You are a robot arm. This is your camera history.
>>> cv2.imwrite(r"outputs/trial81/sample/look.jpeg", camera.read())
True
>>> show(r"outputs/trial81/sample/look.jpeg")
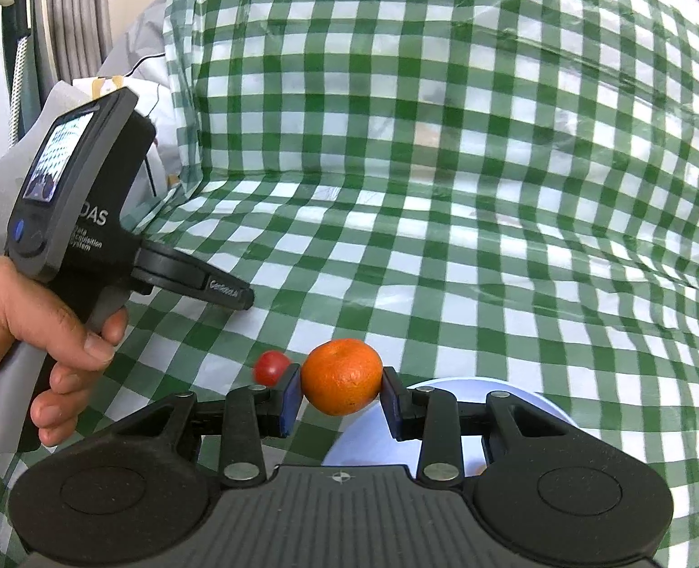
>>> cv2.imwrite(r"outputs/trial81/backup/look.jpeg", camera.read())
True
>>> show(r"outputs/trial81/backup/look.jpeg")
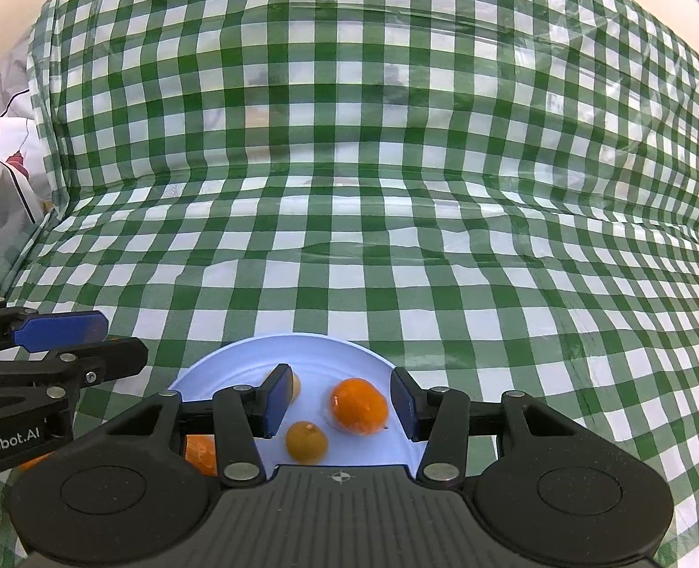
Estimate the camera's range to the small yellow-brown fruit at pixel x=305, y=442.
Approximately 189 mm.

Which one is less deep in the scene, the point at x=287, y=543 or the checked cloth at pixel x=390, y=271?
The point at x=287, y=543.

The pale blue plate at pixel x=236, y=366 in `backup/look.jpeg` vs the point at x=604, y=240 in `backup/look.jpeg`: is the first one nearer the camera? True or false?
True.

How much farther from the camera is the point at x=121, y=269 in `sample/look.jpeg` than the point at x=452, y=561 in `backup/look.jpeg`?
96 mm.

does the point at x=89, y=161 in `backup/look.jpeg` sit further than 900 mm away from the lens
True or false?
False.

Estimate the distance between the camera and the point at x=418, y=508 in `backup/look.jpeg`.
Approximately 47 mm.

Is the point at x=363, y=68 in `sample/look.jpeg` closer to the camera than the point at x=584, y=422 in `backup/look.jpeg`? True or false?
False.

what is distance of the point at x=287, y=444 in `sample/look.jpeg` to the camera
Approximately 213 mm.

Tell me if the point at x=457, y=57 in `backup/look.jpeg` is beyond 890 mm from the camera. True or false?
False.

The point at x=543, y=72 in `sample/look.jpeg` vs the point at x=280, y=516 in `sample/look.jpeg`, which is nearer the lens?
The point at x=280, y=516 in `sample/look.jpeg`.

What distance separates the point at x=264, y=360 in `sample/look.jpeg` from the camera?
Approximately 241 mm.

